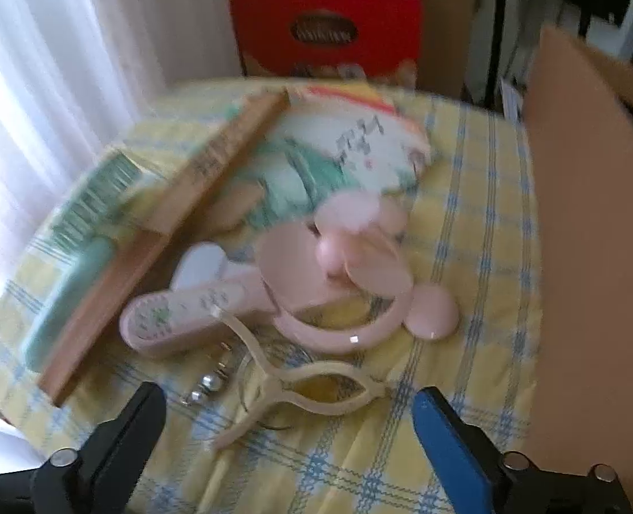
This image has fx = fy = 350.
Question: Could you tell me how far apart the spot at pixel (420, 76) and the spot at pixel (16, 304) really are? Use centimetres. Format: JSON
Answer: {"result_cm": 72.2}

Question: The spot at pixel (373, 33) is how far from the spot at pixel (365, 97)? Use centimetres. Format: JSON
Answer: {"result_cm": 29.4}

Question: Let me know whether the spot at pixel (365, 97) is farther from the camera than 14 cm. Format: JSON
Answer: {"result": true}

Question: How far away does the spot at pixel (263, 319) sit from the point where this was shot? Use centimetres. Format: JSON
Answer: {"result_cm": 17.2}

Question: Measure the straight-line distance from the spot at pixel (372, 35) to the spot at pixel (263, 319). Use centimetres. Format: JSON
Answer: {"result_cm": 52.9}

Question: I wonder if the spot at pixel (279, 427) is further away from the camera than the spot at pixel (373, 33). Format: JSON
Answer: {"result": false}

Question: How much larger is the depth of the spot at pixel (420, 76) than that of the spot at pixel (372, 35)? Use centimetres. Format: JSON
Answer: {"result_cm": 11.6}

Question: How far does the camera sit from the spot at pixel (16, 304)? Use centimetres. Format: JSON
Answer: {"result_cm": 20.5}

